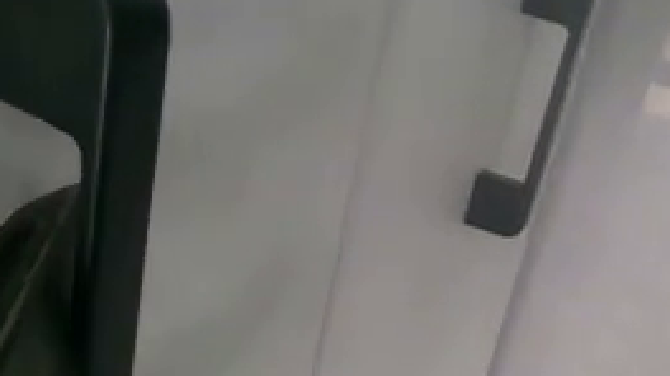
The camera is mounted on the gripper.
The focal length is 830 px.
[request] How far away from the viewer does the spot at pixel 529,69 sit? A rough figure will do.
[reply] 35 cm.
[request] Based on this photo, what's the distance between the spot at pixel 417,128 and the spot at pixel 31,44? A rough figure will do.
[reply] 17 cm.
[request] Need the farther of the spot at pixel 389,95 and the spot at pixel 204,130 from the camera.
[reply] The spot at pixel 389,95.
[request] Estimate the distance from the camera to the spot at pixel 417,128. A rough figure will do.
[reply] 27 cm.
